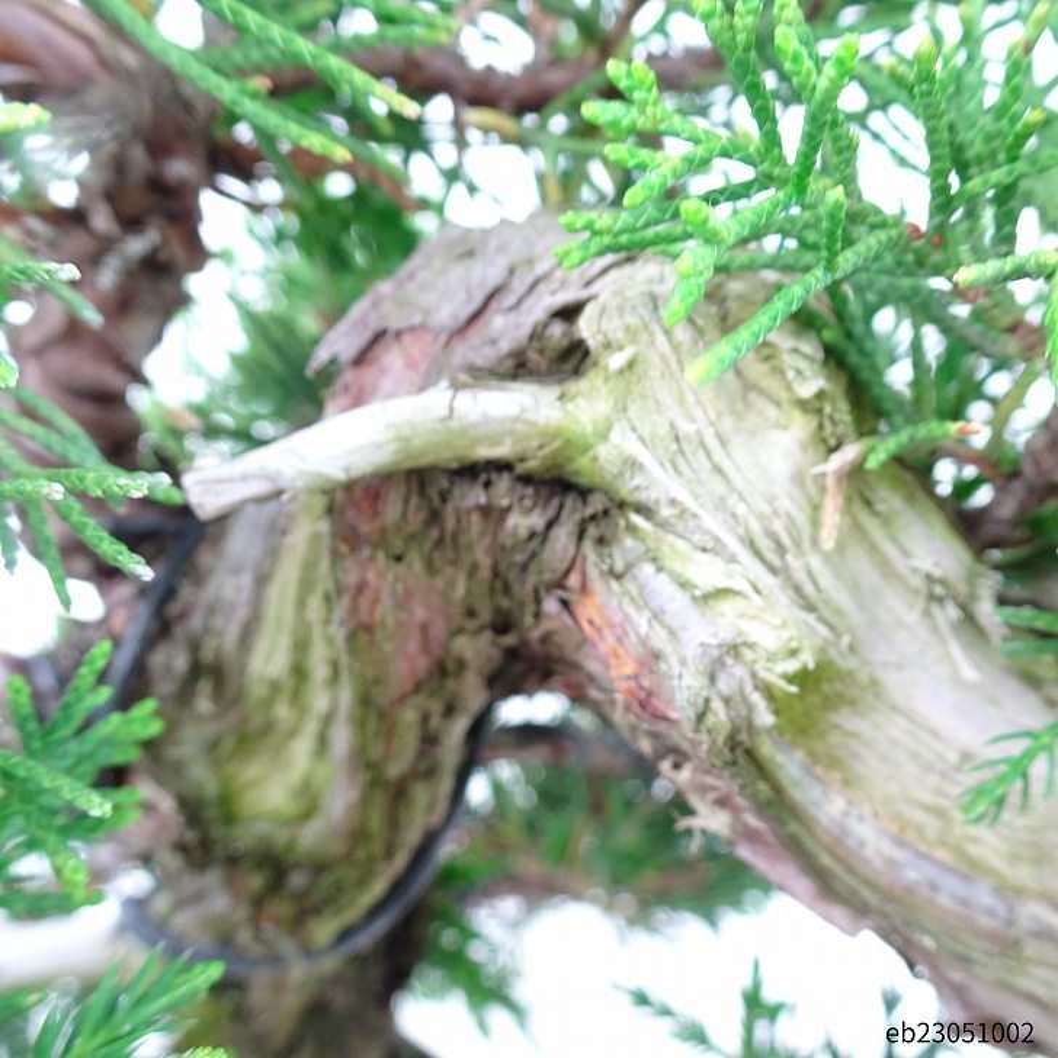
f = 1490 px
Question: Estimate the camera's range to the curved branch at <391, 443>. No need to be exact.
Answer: Around 4 in.

